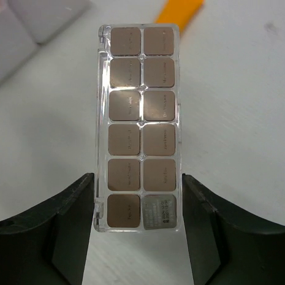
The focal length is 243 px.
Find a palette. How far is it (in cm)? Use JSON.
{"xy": [141, 116], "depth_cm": 14.5}
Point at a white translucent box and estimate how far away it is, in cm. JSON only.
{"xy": [5, 37], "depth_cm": 26.2}
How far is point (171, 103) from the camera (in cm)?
14.8
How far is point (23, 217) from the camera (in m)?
0.082
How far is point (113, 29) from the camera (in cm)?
15.0
